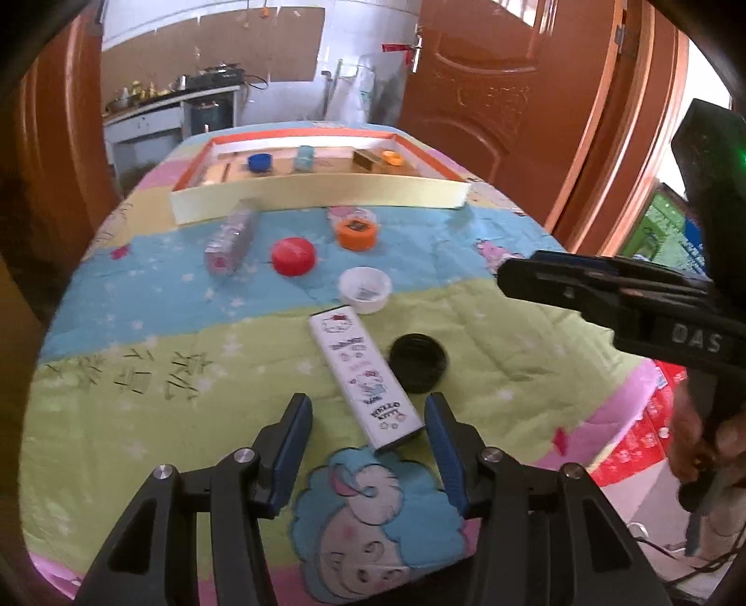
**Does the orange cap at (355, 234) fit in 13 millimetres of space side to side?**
No.

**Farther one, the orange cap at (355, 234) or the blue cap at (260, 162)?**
The blue cap.

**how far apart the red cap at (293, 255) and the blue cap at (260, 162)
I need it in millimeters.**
About 189 millimetres.

